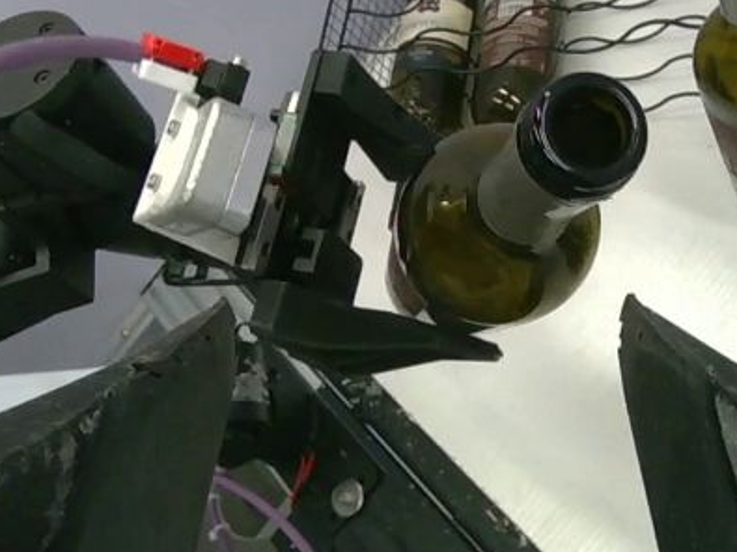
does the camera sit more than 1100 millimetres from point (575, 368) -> no
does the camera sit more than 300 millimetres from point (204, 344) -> no
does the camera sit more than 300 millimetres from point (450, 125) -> yes
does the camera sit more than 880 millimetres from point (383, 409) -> no
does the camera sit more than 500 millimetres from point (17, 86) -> no
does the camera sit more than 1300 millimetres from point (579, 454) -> no
